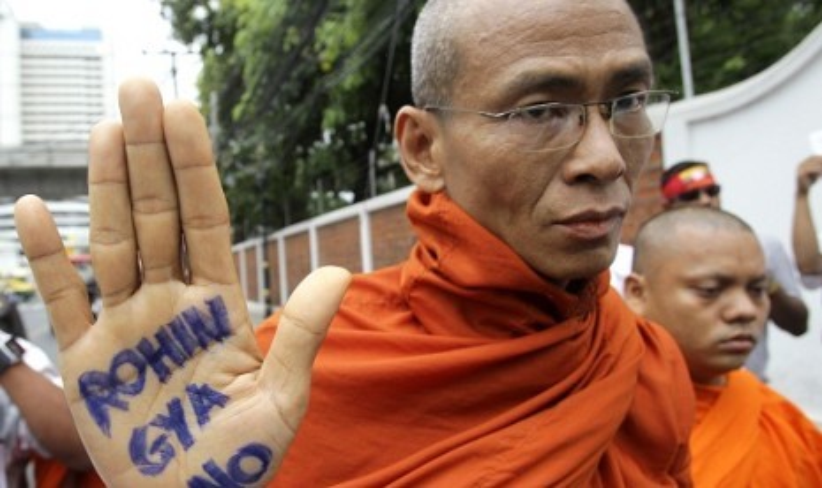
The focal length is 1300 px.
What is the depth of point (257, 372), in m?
0.80
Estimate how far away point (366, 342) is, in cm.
90.5
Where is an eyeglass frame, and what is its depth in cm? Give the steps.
Pixel: (584, 112)
Edge pixels: (425, 110), (667, 112)
Size in the image = sqrt((667 - 425)**2 + (112 - 110)**2) = 242 px
Physical size ~ 16.0 cm
Distance from the camera = focal length * physical size / size in the image = 1300 * 16.0 / 242 = 86.0 cm
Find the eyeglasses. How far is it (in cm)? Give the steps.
Pixel: (575, 119)
Edge pixels: (425, 108), (667, 114)
Size in the image = sqrt((667 - 425)**2 + (114 - 108)**2) = 242 px
Physical size ~ 16.0 cm
Distance from the camera = focal length * physical size / size in the image = 1300 * 16.0 / 242 = 86.0 cm
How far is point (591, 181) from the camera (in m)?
0.85
